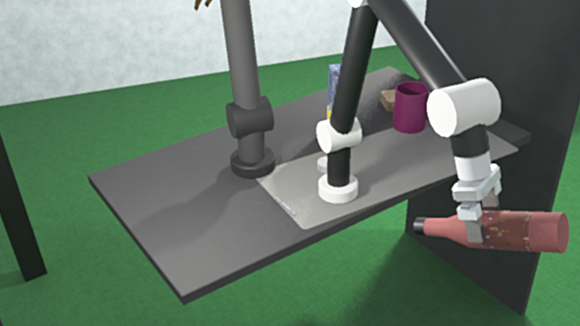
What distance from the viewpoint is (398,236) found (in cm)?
261.5

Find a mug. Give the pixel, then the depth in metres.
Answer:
(410, 107), 1.726 metres

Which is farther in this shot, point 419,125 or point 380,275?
point 380,275

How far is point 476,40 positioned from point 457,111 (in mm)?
1158

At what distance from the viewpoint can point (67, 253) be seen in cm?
258.1

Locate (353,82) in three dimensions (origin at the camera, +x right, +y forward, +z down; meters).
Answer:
(0.126, 1.312, -0.160)

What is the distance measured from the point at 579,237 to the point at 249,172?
62.81 inches

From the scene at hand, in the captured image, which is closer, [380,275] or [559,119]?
[559,119]

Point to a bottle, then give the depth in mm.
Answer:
[506,230], 988 mm

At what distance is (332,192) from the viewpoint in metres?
1.498

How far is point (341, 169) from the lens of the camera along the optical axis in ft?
4.864

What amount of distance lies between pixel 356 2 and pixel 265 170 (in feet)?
1.861

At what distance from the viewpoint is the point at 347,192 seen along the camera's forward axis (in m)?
1.498

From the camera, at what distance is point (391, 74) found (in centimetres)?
208.2

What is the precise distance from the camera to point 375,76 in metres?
2.075

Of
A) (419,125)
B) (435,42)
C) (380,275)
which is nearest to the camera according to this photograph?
(435,42)

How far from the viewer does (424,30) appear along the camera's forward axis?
3.437 ft

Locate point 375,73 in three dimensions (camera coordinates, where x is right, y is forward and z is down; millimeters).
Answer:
(272, 2093, -283)

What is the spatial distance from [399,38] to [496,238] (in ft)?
1.151
